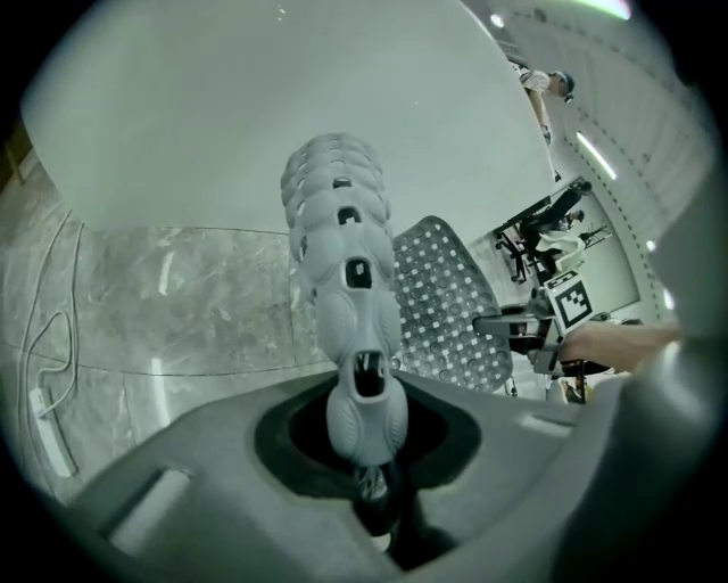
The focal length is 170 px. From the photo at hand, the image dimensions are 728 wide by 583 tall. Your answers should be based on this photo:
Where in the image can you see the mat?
(447, 308)

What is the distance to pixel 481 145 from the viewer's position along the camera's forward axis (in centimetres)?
25.7
